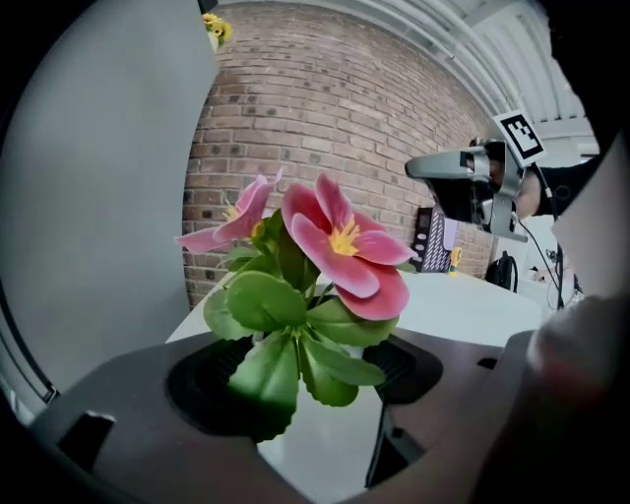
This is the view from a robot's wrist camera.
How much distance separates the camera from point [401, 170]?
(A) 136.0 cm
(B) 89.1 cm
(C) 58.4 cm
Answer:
C
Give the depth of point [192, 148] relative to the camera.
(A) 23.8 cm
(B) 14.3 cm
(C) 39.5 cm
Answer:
C
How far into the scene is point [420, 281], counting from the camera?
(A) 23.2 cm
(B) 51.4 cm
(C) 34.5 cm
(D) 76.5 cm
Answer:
B
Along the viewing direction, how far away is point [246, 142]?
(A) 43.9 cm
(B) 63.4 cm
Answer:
A
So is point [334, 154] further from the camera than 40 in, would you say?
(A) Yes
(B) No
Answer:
B
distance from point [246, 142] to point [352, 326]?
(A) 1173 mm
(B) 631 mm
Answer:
B
